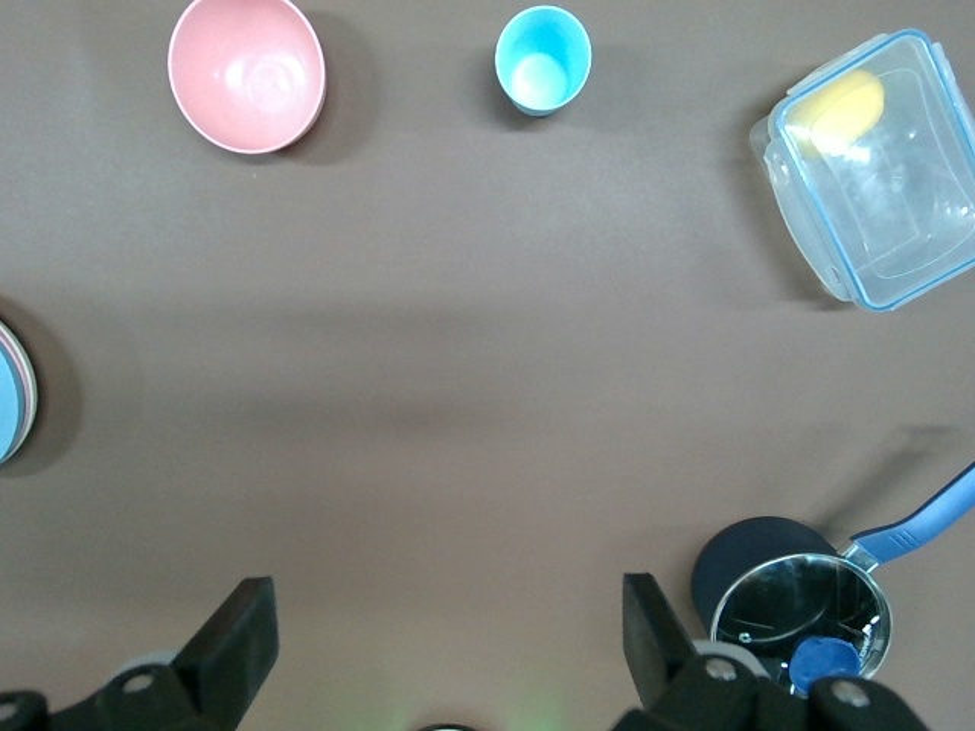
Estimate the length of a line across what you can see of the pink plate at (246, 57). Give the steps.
Actual size ≈ 13.2 cm
Opposite edges: (169, 76), (325, 76)
Apparent size = 325 - 169 = 156 px
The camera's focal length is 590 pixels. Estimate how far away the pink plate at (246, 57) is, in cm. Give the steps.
Depth = focal length · actual size / apparent size = 590 · 13.2 / 156 = 49.9 cm
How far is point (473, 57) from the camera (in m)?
0.54
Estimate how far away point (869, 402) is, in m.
0.59
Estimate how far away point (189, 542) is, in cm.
65.6
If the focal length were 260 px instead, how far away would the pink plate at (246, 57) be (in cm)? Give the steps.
Depth = focal length · actual size / apparent size = 260 · 13.2 / 156 = 22.0 cm
